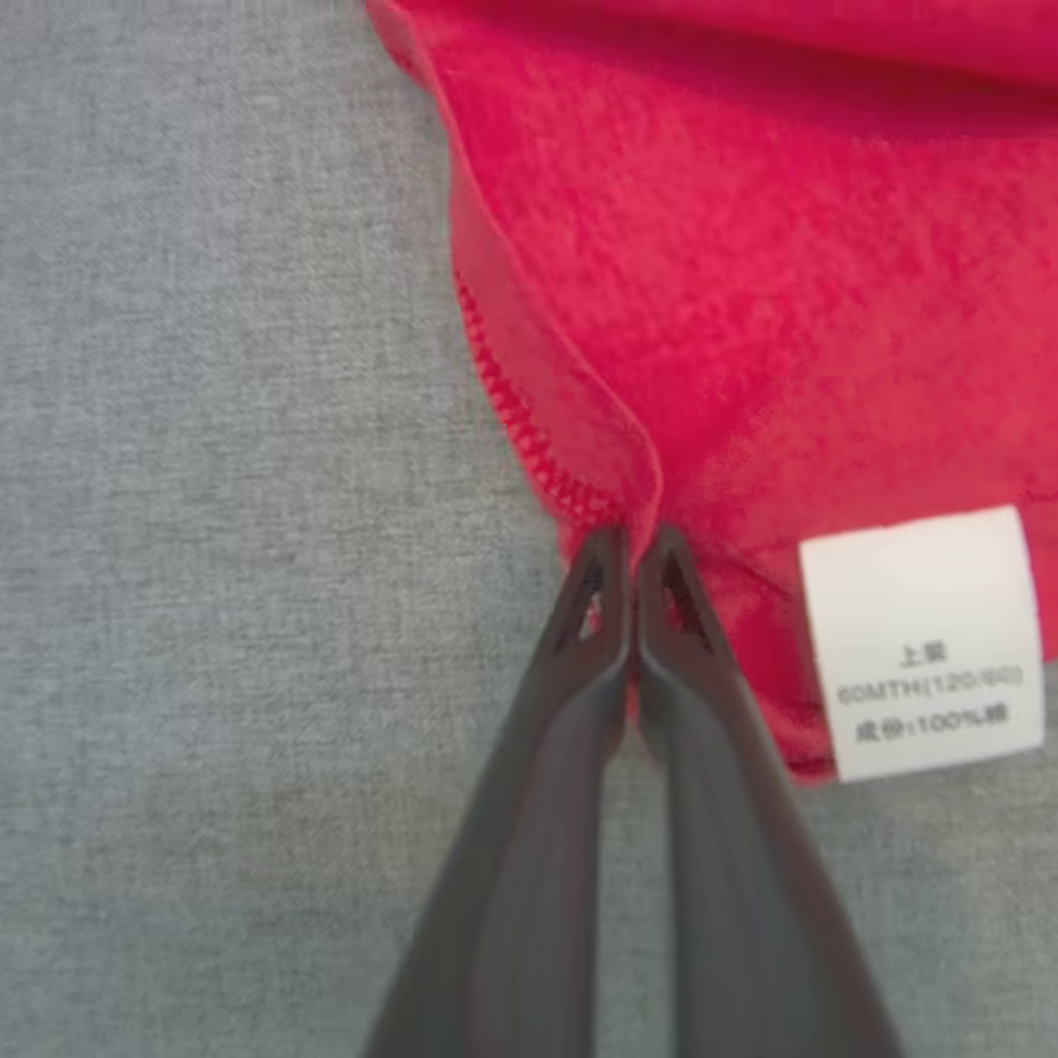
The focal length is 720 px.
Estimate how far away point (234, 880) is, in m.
0.11
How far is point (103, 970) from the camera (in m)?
0.11
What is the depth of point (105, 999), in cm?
11.4
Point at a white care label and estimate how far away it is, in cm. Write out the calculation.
Location: (917, 589)
Edge pixels: (907, 523), (947, 764)
Apparent span = √((947 − 907)² + (764 − 523)²) = 244 px
Actual span ≈ 3.0 cm
Depth = focal length × actual span / apparent span = 720 × 3.0 / 244 = 8.9 cm
